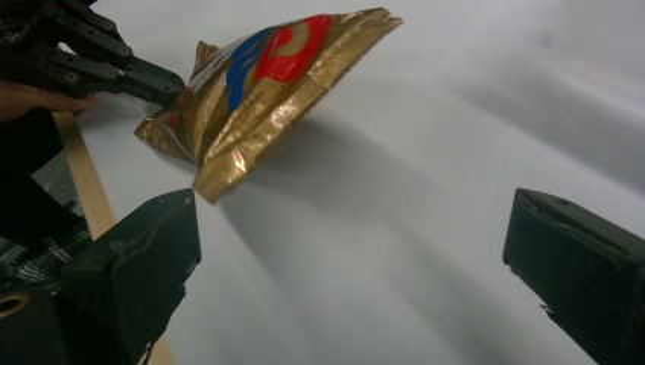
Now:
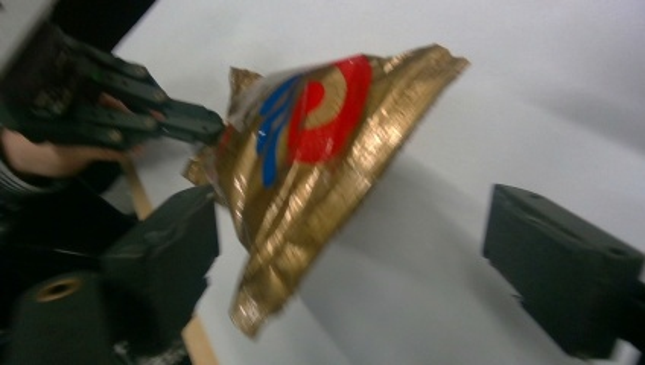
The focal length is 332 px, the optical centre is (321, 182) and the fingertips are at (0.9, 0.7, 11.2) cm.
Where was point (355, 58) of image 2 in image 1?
[318, 15]
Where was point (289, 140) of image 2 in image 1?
[257, 72]
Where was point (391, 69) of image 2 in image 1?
[346, 21]
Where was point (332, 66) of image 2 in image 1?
[299, 21]
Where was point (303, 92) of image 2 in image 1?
[275, 35]
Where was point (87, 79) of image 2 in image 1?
[51, 20]
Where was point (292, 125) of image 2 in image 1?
[262, 60]
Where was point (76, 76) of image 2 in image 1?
[40, 15]
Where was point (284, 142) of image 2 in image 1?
[251, 75]
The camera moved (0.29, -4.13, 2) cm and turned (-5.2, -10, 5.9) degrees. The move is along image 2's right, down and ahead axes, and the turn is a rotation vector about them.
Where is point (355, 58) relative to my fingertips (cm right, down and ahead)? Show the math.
In image 1: (318, 15)
Lens distortion: small
Without the rotation = (318, 15) rotated by (5.2, 10, -5.9) degrees = (358, -28)
Shift in y = -28 − 58 = -86 px
Pixels from centre = -28 − 182 = -210 px
Depth = (focal length × move down − pixels from centre × move ahead) / shift = (332 × (-4.13) − (-210) × 2) / (-86) = (-1371.16 − (-420)) / (-86) = -951.16 / (-86) = 11.1 cm
Right of the camera = (x − centre x) × depth / focal length = (355 − 321) × 11.1 / 332 = 1.1 cm
Down from the camera = (y − centre y) × depth / focal length = (58 − 182) × 11.1 / 332 = -4.1 cm
Offset = (right, down, depth) − fingertips = (1.1, -4.1, 11.1) − (0.9, 0.7, 11.2) = (0.2, -4.8, -0.1) cm
Between the fingers? no
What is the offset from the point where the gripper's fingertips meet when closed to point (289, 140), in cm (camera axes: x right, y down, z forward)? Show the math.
In image 1: (257, 72)
Lens distortion: small
Without the rotation = (257, 72) rotated by (5.2, 10, -5.9) degrees = (302, 45)
Shift in y = 45 − 140 = -95 px
Pixels from centre = 45 − 182 = -137 px
Depth = (focal length × move down − pixels from centre × move ahead) / shift = (332 × (-4.13) − (-137) × 2) / (-95) = (-1371.16 − (-274)) / (-95) = -1097.16 / (-95) = 11.5 cm
Right of the camera = (x − centre x) × depth / focal length = (289 − 321) × 11.5 / 332 = -1.1 cm
Down from the camera = (y − centre y) × depth / focal length = (140 − 182) × 11.5 / 332 = -1.5 cm
Offset = (right, down, depth) − fingertips = (-1.1, -1.5, 11.5) − (0.9, 0.7, 11.2) = (-2.0, -2.2, 0.3) cm
Between the fingers? no
